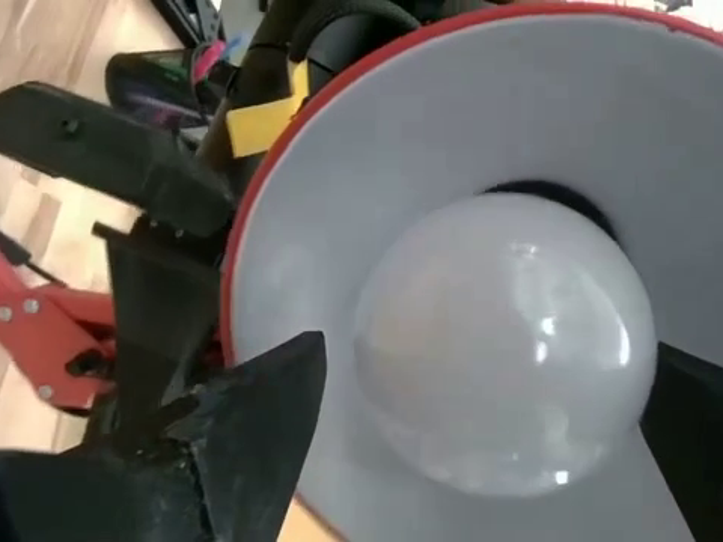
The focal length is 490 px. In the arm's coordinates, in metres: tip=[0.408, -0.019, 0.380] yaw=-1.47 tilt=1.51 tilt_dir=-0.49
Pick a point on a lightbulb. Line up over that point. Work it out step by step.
Lightbulb: pixel (503, 363)
Spot straight below the gripper: (477, 356)
Offset right in the picture ≈ -0.019 m, after correcting for the viewing angle (in raw pixels, the point is right of the landing spot)
Offset up in the picture ≈ -0.011 m
Picture right, in the arm's axes = (cos(yaw), sin(yaw)) = (cos(-1.47), sin(-1.47)) = (0.101, -0.995)
Picture up, in the arm's axes = (-sin(yaw), cos(yaw)) = (0.995, 0.101)
Move = offset right · picture right + offset up · picture up = -0.019 · (0.101, -0.995) + (-0.011) · (0.995, 0.101) = (-0.013, 0.018) m
Target = tip + move = (0.408, -0.019) + (-0.013, 0.018) = (0.395, -0.001) m
Distance to move = √((-0.013)² + 0.018²) = 0.022 m
Lined up before the move (within 0.02 m)? 0.022 ≥ 0.02, so no
